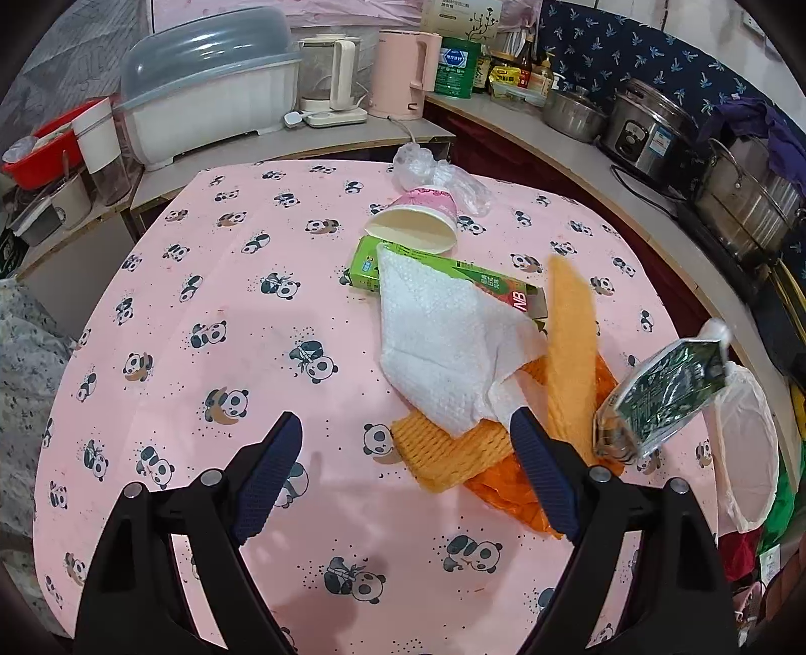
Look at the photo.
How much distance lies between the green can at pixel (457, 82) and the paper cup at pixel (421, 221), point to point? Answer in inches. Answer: About 27.1 in, straight-line.
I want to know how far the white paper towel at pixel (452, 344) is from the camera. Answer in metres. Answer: That's 0.205 m.
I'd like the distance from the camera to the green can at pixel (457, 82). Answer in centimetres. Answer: Roughly 63.8 cm.
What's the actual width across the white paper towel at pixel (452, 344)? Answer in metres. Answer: Somewhere near 0.116 m.
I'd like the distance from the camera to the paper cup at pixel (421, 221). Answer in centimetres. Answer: That's 26.6 cm.
